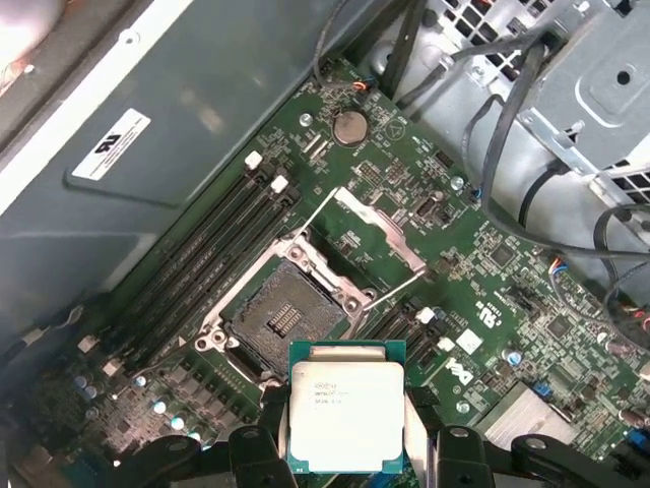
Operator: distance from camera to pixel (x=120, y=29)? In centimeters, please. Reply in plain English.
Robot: The depth is 9.9 centimetres.
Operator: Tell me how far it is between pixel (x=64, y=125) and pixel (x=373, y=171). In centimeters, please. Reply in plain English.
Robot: It's about 17.8 centimetres.
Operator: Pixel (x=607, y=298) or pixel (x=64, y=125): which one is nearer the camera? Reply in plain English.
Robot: Should be pixel (x=64, y=125).
